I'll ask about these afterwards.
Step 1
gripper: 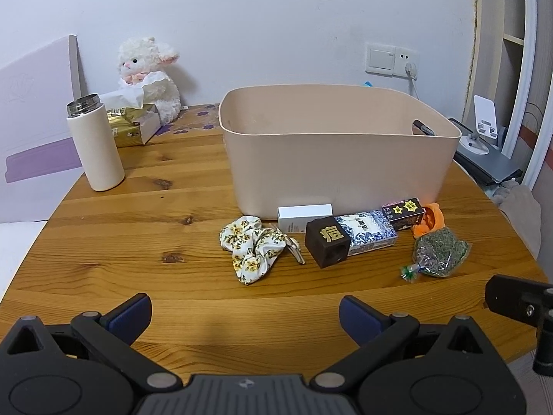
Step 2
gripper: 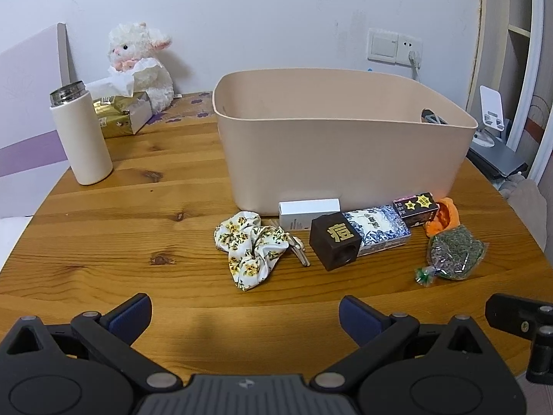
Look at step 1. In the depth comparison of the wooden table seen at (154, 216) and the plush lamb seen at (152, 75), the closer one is the wooden table.
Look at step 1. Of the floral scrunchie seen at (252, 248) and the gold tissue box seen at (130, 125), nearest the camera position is the floral scrunchie.
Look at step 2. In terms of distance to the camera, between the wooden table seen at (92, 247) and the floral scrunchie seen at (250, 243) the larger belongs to the wooden table.
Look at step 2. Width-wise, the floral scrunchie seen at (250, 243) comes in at 2.1 inches.
